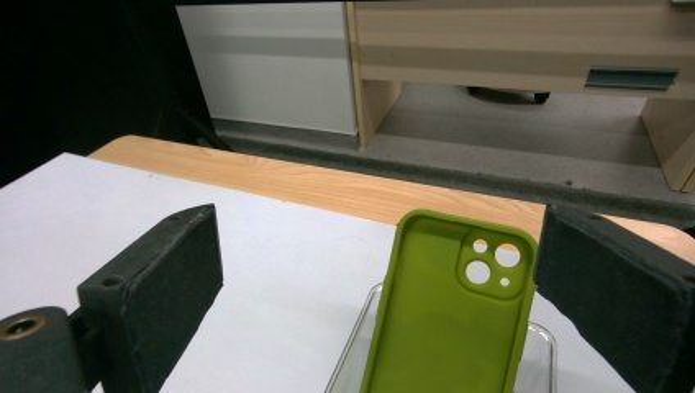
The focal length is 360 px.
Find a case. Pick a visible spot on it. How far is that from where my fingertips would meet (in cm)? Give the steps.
Where the fingertips would meet: at (374, 216), depth ≈ 11.2 cm
Case: at (446, 326), depth ≈ 19.5 cm
Ahead = object depth - fingertip depth = 19.5 - 11.2 = 8.3 cm
Right of the fingertips ≈ 4.6 cm
Down from the fingertips ≈ 6.5 cm
Total distance = sqrt(ahead^2 + right^2 + down^2) = sqrt(8.3^2 + 4.6^2 + 6.5^2) = 11.5 cm
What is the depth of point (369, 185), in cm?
44.0
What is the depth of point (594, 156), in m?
1.426
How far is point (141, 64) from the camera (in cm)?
135.7
